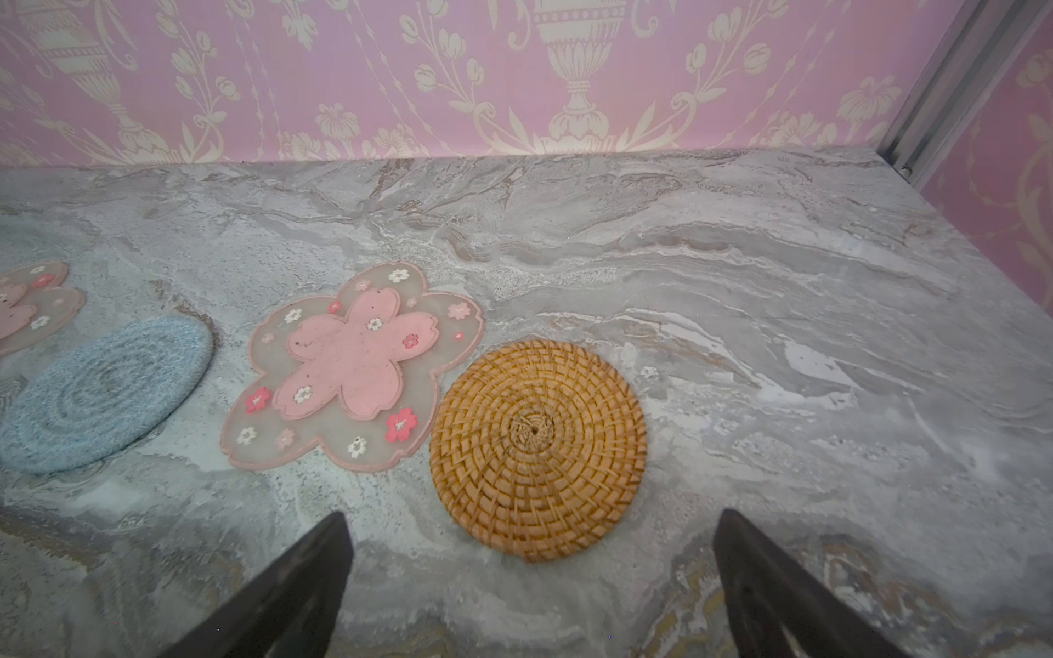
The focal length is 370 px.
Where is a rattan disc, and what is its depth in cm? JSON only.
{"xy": [538, 451], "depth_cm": 18.0}
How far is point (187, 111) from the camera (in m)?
0.439
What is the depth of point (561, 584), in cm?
14.7
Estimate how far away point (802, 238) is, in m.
0.272
